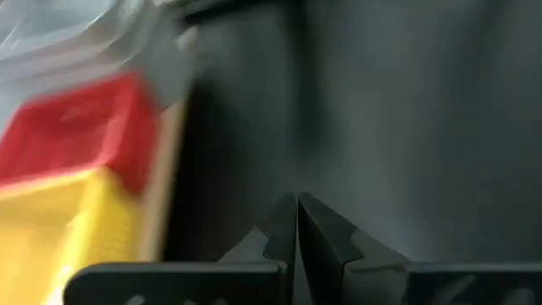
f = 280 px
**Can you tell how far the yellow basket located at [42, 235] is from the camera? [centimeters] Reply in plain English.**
Depth: 30.2 cm.

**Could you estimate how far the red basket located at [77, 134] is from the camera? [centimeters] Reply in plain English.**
Roughly 35.2 cm from the viewpoint.

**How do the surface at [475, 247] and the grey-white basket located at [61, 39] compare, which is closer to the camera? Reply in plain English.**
The surface at [475, 247], it seems.

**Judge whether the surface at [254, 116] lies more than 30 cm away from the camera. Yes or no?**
Yes.

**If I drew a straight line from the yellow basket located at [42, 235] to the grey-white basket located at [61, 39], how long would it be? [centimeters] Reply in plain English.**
I'd say 20.7 cm.

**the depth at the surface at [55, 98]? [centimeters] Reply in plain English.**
Looks like 31.8 cm.

